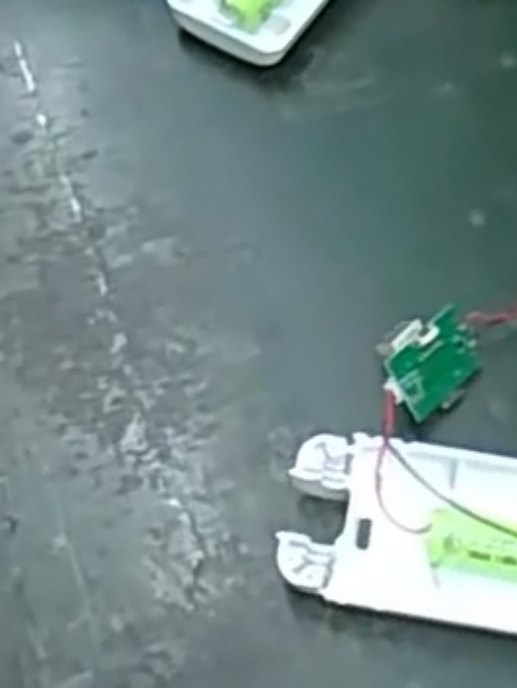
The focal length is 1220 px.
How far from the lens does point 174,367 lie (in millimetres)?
358

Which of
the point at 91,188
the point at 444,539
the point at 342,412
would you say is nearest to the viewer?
the point at 444,539

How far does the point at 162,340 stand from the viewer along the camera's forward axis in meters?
0.362

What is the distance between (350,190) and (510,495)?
115 mm

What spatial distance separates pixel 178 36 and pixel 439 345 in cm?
15.4

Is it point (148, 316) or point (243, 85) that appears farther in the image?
point (243, 85)

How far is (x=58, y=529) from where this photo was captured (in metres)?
0.335

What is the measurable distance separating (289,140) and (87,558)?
0.150 metres

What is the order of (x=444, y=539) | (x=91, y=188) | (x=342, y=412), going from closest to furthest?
(x=444, y=539), (x=342, y=412), (x=91, y=188)

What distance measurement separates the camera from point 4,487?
13.46 inches

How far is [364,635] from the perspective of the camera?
32.1 centimetres

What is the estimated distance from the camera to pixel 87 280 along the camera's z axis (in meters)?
0.372

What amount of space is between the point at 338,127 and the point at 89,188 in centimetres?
8.3

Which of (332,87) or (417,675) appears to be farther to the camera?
(332,87)

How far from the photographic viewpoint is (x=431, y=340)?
339 millimetres

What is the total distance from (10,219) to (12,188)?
12 mm

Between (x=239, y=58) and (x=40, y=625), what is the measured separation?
0.640ft

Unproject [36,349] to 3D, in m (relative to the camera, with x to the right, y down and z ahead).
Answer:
(-0.064, 0.001, 0.362)

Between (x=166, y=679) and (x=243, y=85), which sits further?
(x=243, y=85)

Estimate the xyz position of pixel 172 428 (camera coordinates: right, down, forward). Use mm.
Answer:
(-24, 23, 349)

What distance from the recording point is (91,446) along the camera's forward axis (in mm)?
348

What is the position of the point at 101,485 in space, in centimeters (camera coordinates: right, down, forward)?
(-4.2, 3.8, 34.2)

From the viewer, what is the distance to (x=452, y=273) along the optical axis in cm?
37.4
